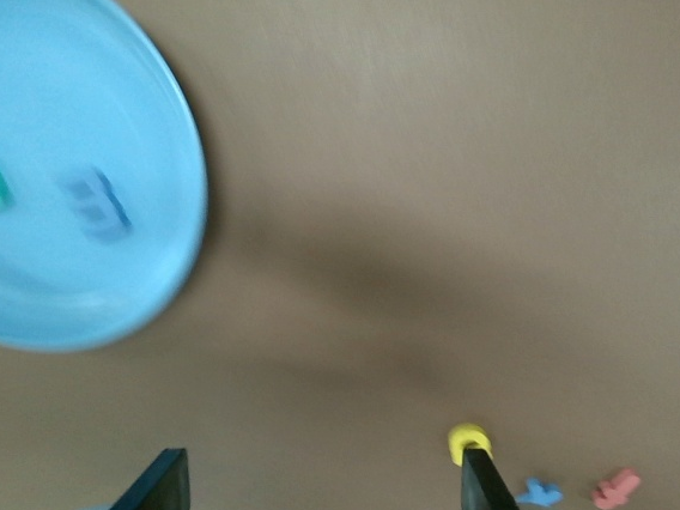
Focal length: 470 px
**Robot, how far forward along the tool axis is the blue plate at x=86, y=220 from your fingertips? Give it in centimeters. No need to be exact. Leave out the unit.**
10

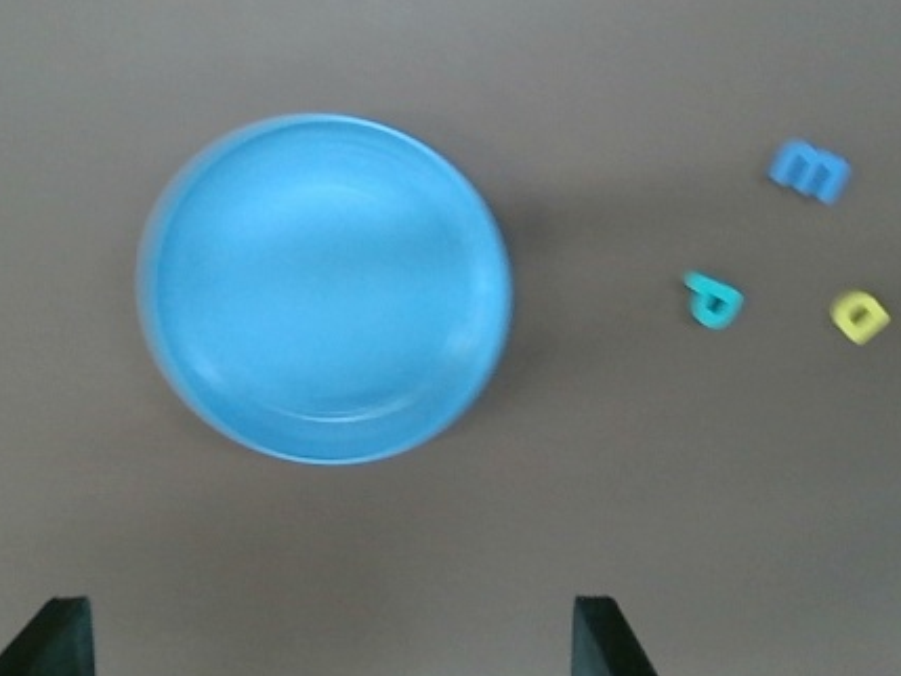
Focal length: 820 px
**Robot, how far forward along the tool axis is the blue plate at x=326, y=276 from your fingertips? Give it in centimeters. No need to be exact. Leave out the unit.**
30

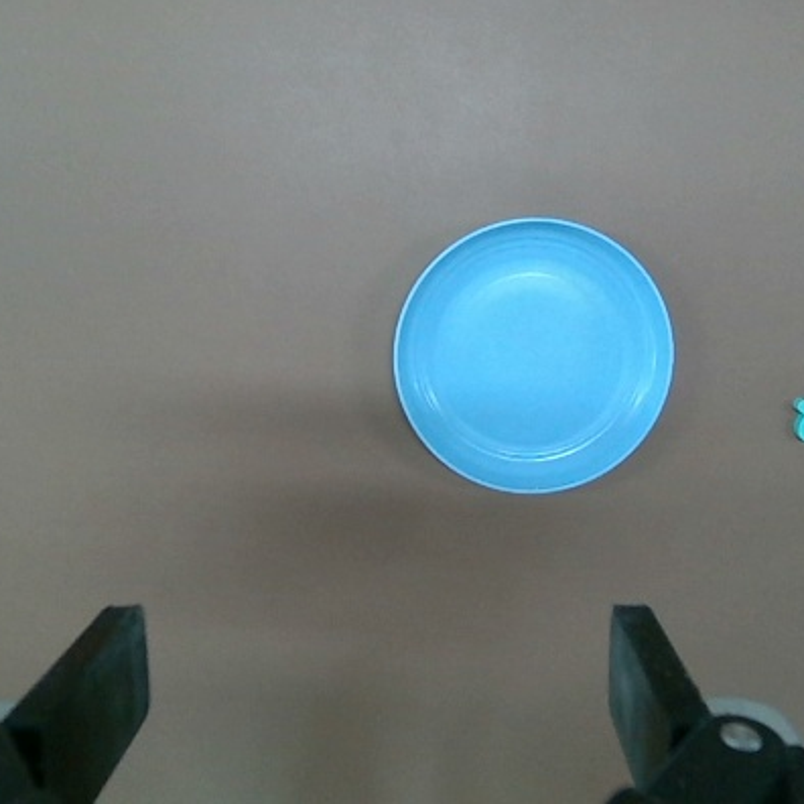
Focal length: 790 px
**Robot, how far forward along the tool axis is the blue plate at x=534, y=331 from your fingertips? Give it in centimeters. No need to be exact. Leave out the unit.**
41

